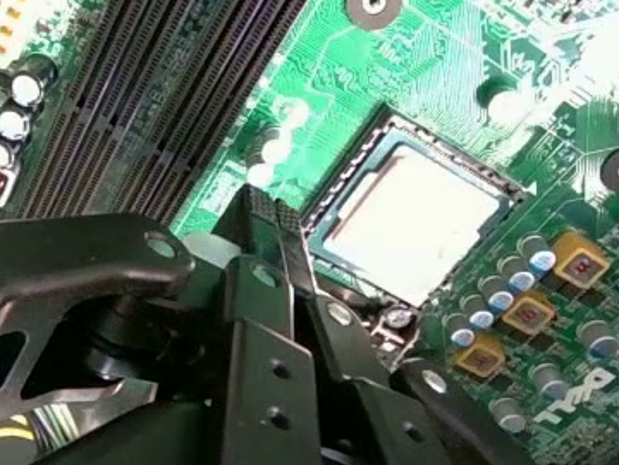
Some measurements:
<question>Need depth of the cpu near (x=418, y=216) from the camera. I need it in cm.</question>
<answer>Approx. 17.1 centimeters</answer>
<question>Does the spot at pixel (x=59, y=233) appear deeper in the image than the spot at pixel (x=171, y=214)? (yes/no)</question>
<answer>No</answer>
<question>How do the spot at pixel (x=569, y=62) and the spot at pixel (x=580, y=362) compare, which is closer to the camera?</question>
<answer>The spot at pixel (x=569, y=62)</answer>
